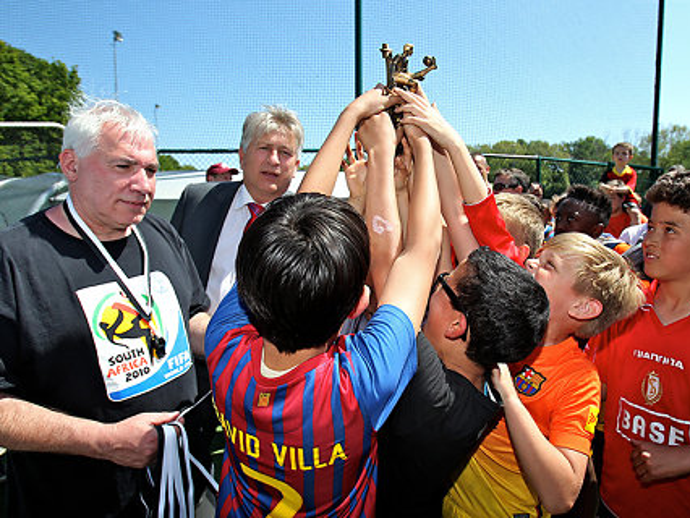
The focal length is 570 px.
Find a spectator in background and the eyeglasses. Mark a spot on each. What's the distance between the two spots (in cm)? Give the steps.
Spectator in background: at (229, 220), depth ≈ 183.6 cm
Eyeglasses: at (452, 298), depth ≈ 101.3 cm
Offset across the image ≈ 65.1 cm
Depth offset = 183.6 − 101.3 = 82.3 cm
Distance = √(offset across the image² + depth offset²) = √(65.1² + 82.3²) = 104.9 cm
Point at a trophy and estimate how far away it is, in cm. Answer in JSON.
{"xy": [402, 68], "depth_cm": 116.4}
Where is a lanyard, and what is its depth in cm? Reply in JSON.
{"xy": [119, 272], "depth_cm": 122.1}
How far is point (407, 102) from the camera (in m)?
1.144
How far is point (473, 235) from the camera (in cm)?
127.3
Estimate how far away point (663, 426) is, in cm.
132.6
